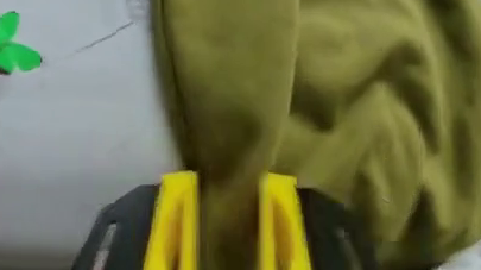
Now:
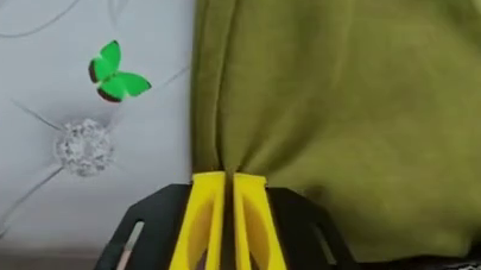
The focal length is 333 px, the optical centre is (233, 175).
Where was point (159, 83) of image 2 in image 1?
[53, 60]
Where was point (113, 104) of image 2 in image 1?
[1, 76]
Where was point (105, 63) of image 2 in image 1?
[0, 32]
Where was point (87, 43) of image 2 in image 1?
out of view
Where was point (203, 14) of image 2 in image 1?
moved
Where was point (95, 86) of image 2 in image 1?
out of view
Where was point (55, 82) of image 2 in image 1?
out of view
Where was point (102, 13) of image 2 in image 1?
out of view
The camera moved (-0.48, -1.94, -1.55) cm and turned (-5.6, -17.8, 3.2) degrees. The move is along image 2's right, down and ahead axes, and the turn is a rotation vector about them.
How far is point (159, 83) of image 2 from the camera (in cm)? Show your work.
Same point in image 1: (53, 60)
Lens distortion: too large to triangulate
Estimated depth: about 18.4 cm
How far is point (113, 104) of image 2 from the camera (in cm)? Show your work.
Same point in image 1: (1, 76)
Lens distortion: too large to triangulate
Estimated depth: about 18.3 cm
